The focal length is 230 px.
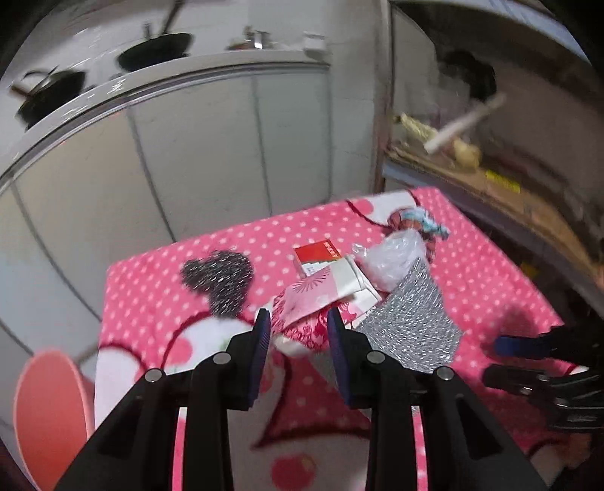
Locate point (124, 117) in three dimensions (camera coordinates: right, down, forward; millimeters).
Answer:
(-446, -355, 382)

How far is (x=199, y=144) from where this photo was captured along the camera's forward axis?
1.921 feet

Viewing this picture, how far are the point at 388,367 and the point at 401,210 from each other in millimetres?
217

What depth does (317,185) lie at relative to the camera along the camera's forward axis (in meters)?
1.055

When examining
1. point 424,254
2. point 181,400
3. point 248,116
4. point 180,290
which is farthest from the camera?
point 248,116

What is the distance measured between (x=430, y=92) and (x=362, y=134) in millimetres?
562

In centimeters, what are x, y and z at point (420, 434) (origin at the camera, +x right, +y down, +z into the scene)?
(8.7, 12.9, 11.5)

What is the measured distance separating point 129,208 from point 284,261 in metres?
0.559

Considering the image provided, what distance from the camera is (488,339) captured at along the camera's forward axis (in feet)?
0.527

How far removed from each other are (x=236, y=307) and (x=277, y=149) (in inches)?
29.32

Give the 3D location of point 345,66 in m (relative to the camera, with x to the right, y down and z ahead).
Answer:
(0.179, -0.751, 0.680)

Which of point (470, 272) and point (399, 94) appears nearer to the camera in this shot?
point (470, 272)

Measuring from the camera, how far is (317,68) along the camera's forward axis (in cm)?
69.1

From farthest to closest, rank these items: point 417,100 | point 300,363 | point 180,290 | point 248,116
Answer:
point 248,116
point 417,100
point 180,290
point 300,363

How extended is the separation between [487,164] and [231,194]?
2.610 ft

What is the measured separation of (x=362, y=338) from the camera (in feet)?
0.304

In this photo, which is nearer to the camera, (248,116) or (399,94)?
(399,94)

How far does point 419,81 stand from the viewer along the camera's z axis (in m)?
0.498

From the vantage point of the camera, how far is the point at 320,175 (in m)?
1.038

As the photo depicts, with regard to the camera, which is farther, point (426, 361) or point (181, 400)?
point (426, 361)

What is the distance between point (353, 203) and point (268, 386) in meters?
0.248

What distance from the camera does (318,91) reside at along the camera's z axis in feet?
2.512

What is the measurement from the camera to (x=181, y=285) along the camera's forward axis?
0.225m
